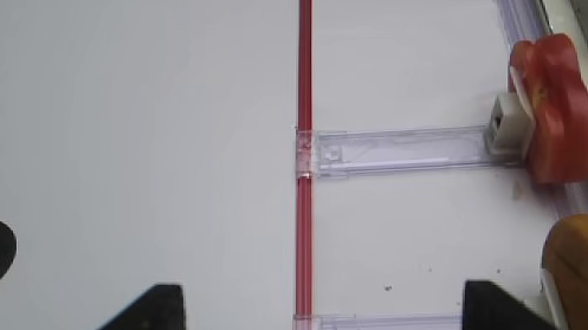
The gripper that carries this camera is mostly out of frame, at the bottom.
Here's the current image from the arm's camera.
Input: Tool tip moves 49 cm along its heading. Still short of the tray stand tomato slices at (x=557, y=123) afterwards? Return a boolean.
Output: false
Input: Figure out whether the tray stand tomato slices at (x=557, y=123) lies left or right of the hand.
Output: right
